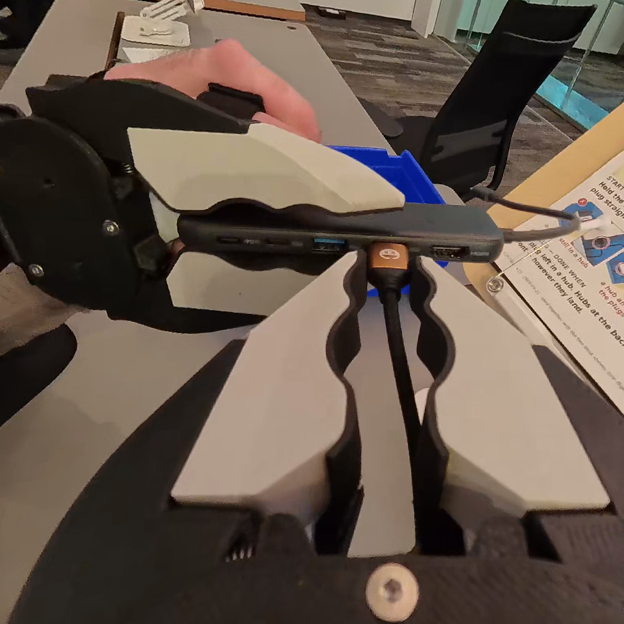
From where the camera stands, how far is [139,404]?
418mm

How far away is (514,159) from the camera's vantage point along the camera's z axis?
258.5 cm

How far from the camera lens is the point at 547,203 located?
0.308m

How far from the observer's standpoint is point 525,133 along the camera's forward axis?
9.574 feet

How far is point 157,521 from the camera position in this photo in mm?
67

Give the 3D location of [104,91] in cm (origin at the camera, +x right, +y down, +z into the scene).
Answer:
(-6.2, -7.0, 14.7)

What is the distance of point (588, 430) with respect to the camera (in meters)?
0.067

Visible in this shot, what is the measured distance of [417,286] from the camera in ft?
0.399

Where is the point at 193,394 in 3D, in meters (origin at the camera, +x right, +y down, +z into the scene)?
(-0.021, 0.015, 0.087)

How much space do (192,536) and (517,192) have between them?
351 mm

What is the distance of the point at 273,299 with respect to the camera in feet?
0.561

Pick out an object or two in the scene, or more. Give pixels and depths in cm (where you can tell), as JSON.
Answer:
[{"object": "copper-coloured plug", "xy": [387, 254], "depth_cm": 14.3}, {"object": "blue bin", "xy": [376, 161]}, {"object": "grey table", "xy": [47, 480], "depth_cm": 37.0}, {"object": "black cable", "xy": [401, 375]}, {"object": "pigtail lead", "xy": [542, 233], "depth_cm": 20.7}, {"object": "hub", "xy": [344, 230], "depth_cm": 15.1}]
